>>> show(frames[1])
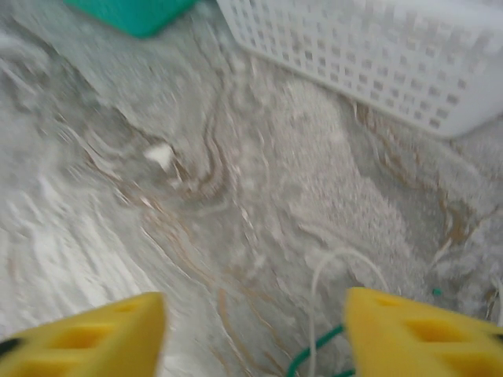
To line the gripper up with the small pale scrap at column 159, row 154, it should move 7 centimeters to the left and 0 centimeters up.
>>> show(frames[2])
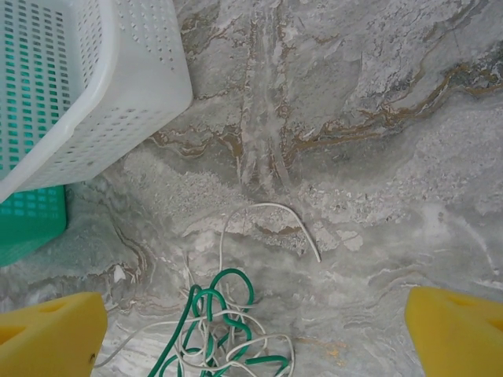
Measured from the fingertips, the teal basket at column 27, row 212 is 38 centimeters away.
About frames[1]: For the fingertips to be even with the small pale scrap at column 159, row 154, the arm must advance 14 centimeters.
